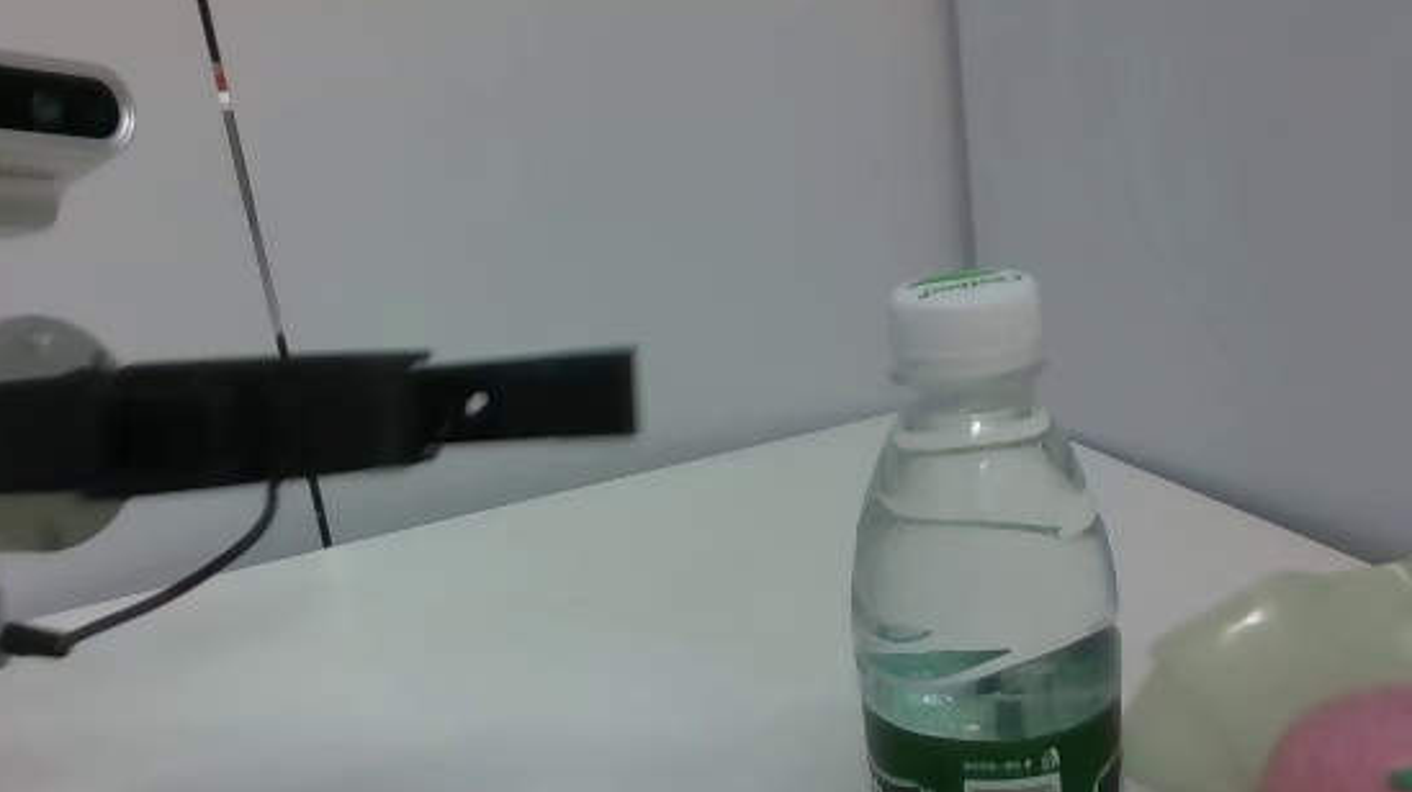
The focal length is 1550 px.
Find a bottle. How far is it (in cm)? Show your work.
Pixel: (986, 636)
Edges: (858, 661), (1118, 648)
Span in the image = sqrt((1118 - 858)^2 + (661 - 648)^2) = 260 px
Real span ≈ 5.7 cm
Distance from the camera = focal length * real span / span in the image = 1550 * 5.7 / 260 = 34.0 cm
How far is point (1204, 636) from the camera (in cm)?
44.0
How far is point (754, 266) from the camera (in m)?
0.794
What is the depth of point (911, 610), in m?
0.343
